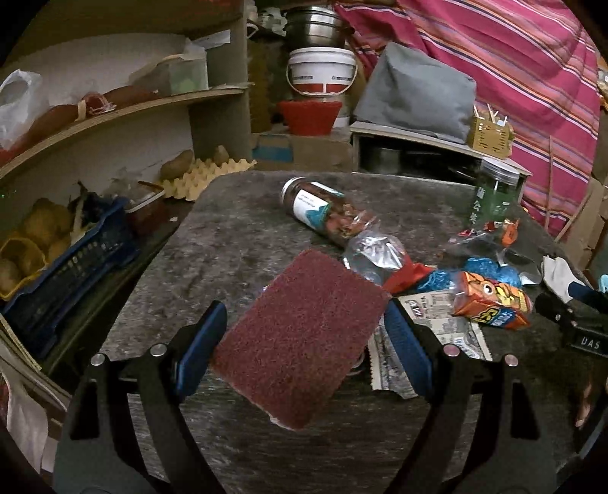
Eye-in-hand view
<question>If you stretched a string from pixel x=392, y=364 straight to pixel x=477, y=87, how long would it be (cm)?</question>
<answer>131.9 cm</answer>
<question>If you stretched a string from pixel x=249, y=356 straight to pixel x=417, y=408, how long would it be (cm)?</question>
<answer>13.2 cm</answer>
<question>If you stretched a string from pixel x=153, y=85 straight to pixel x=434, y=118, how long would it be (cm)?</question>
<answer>93.8 cm</answer>
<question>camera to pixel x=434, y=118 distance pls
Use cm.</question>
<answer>70.3 cm</answer>
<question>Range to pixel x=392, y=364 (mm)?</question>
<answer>150 mm</answer>
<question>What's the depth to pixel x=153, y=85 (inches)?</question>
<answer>16.3 in</answer>
